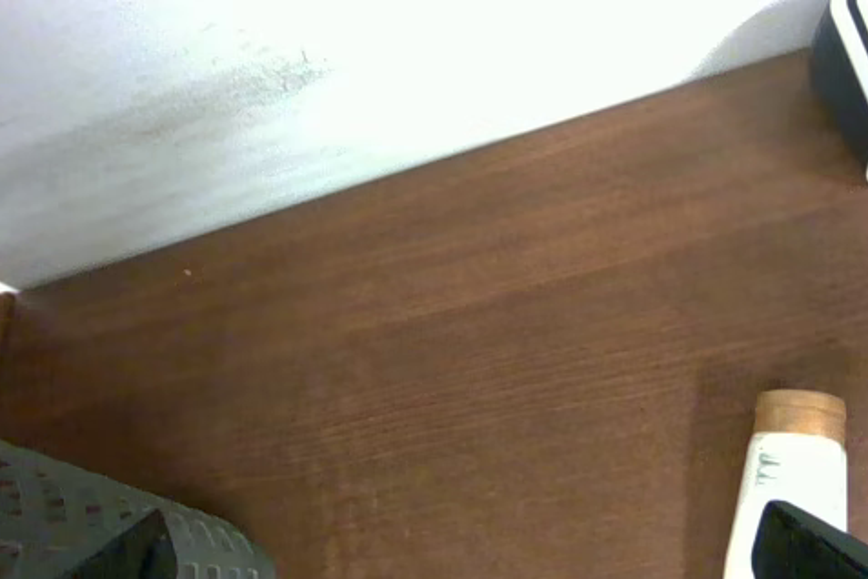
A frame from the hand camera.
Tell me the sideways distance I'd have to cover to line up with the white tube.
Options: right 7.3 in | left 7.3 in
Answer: right 7.3 in
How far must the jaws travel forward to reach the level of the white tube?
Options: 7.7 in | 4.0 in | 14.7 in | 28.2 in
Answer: 7.7 in
